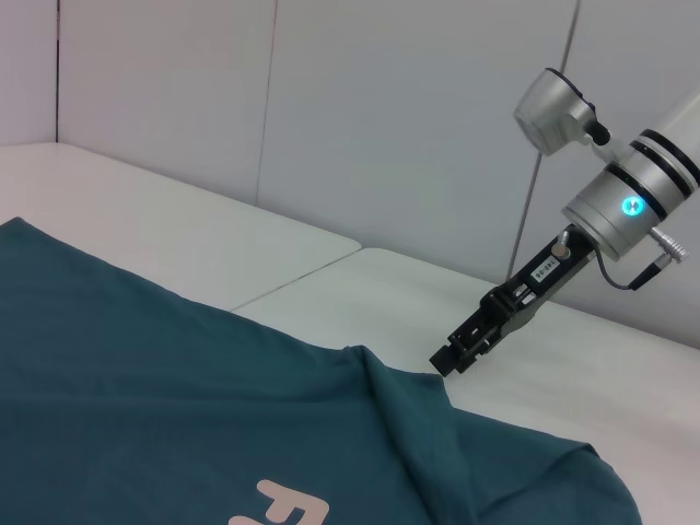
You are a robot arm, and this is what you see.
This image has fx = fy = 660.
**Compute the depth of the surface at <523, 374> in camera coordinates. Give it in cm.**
60.5

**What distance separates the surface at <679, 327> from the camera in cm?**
76.3

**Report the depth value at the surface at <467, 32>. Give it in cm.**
79.1

